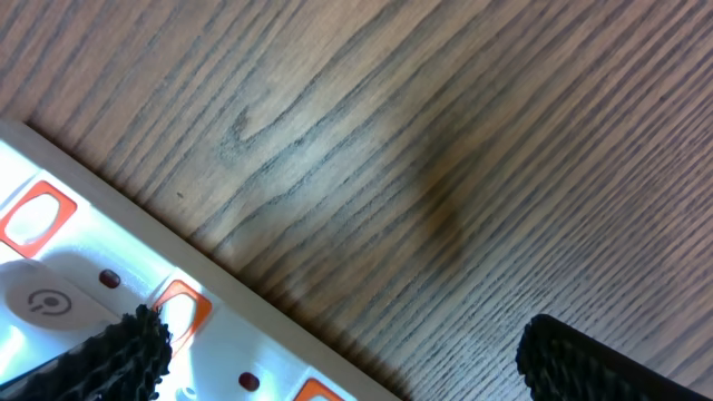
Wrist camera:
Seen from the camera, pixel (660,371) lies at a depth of 12.8cm.
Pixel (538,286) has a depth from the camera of 12.8cm.
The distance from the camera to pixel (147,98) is 13.1cm.
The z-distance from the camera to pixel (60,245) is 11.3cm.
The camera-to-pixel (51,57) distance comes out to 13.2cm.
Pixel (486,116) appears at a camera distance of 12.2cm.
